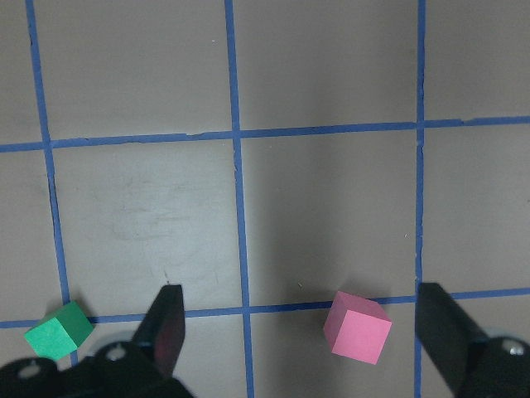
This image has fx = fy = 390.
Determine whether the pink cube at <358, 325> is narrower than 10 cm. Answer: Yep
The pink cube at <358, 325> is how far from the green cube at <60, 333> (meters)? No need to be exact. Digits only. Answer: 0.37
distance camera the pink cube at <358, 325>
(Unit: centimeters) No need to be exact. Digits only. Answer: 48
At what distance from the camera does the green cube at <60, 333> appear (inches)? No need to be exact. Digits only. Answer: 19
